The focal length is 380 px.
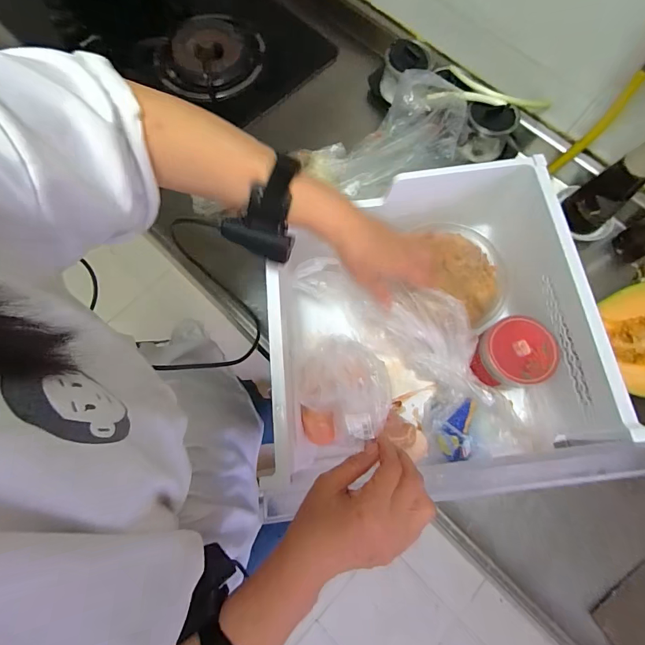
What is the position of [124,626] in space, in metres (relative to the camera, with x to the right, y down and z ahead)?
(-0.095, 0.145, 0.190)

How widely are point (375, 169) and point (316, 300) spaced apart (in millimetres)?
224

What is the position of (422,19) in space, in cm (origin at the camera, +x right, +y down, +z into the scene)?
(19.3, -58.4, 70.0)

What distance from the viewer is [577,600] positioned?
50.6cm

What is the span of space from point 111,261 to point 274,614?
142.9 cm

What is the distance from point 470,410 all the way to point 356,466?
7.75 inches

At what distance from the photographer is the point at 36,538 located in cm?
17.0

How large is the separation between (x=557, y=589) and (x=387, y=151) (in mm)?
648

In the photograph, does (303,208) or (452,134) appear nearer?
(303,208)

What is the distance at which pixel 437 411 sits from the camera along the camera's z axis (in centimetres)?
49.9

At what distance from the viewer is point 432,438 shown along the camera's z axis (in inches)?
18.97

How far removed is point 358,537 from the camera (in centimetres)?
30.6

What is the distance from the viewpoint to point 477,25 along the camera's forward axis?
680mm

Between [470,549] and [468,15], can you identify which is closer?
[470,549]

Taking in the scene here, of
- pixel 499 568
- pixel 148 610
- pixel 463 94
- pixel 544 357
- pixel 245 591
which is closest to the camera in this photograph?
pixel 148 610

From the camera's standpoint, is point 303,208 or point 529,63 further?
point 529,63

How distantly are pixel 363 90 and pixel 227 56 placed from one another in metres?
0.264

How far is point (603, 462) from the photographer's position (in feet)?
1.158

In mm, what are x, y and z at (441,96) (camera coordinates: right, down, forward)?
(189, -360, 584)

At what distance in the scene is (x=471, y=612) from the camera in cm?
135.9

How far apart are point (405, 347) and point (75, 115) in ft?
1.345

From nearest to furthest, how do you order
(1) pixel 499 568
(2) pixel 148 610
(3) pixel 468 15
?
1. (2) pixel 148 610
2. (1) pixel 499 568
3. (3) pixel 468 15

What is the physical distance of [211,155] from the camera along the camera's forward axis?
0.298 meters
